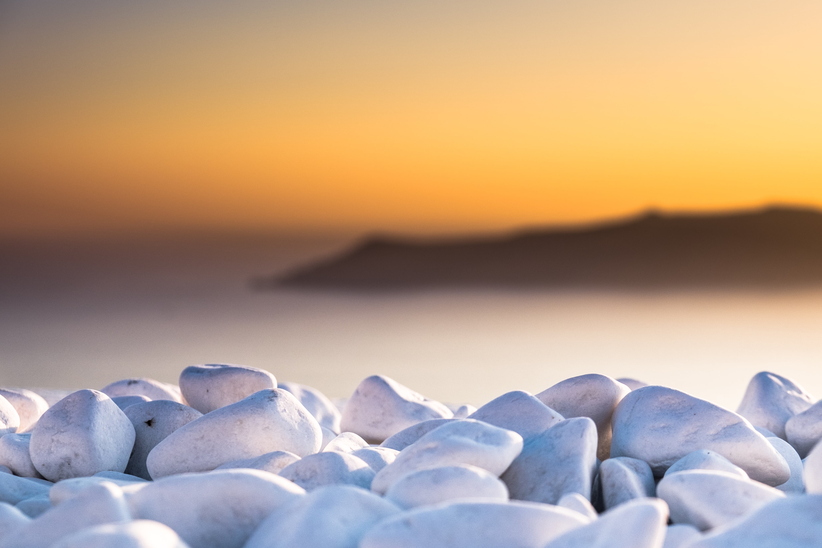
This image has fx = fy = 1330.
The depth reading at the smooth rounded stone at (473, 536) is 34.7 centimetres.
